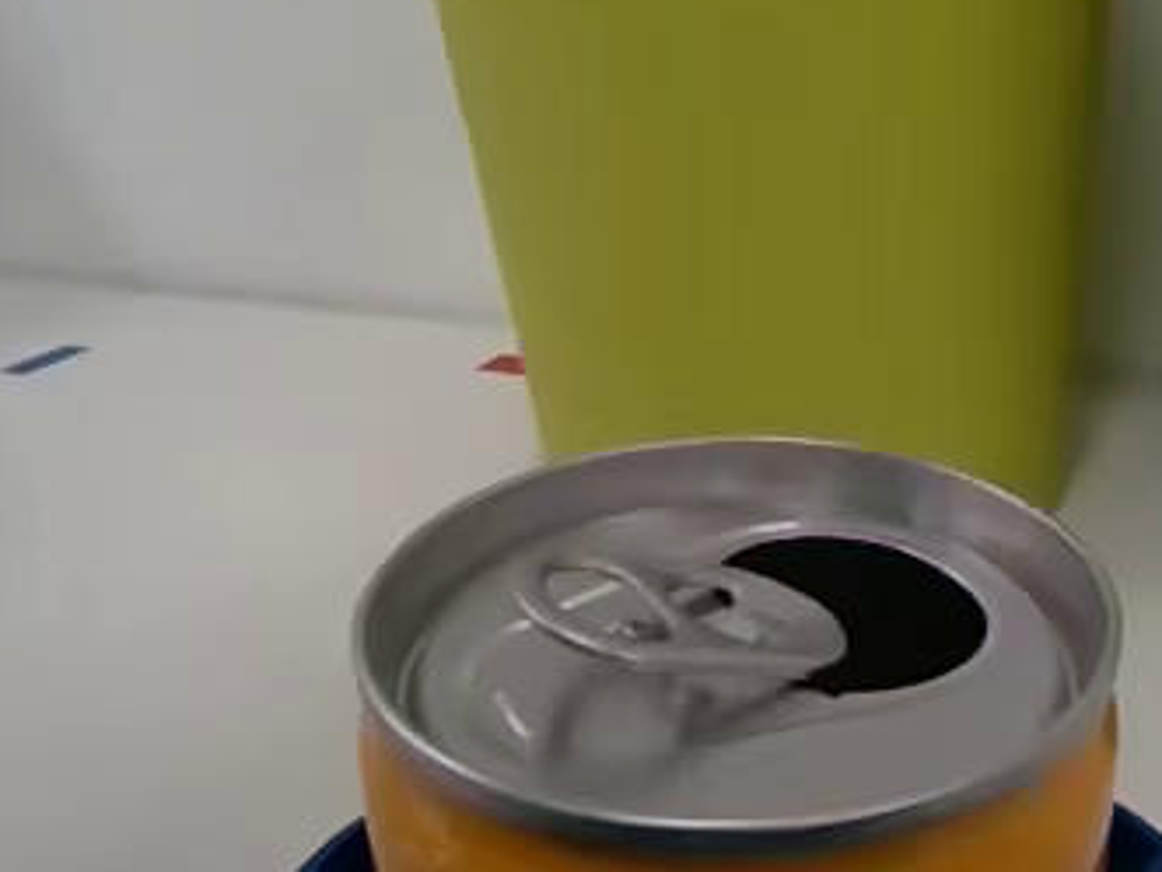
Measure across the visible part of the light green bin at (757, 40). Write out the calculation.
Actual size ≈ 16.8 cm
Edge pixels: (443, 18), (1099, 71)
Size in the image = √((1099 − 443)² + (71 − 18)²) = 658 px
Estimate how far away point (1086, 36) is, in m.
0.351
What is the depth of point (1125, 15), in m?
0.445
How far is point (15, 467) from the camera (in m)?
0.524
